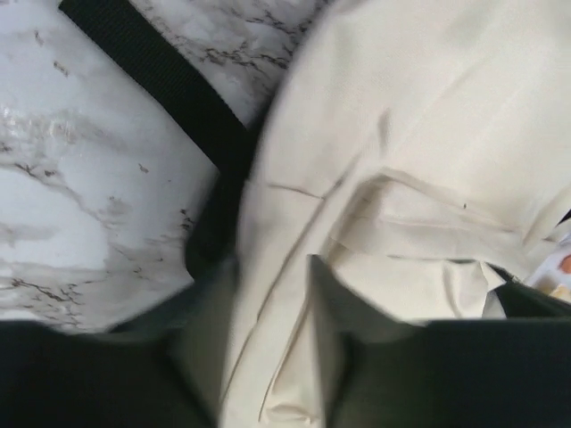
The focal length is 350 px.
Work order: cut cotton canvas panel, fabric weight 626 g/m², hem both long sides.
Out of the point at column 161, row 81 and the spot at column 74, row 317, which is closer in?
=> The point at column 161, row 81, it seems.
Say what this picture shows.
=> A close view of cream-coloured fabric with seams and folds, lying on a marbled surface beside a black strap, with dark gripper fingers at the bottom edge.
Which is the far one, the spot at column 436, row 190 or the spot at column 245, row 88?
=> The spot at column 436, row 190, I'd say.
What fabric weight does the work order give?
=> 626 g/m²
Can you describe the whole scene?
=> A cream cloth item with stitched seams and loose folds lies on a white surface with grey-brown marbling. A black woven strap lies at the upper left and runs up to the cloth. Two blurry dark gripper fingers reach in from the bottom, and a bit of something colourful shows at the right edge.
Please tell me the depth of the spot at column 403, row 19 as seen from the camera.
=> Somewhere near 17.0 cm.
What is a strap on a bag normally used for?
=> Carrying the bag
How far from the camera would you say the spot at column 155, row 323 is?
=> 7.7 cm.
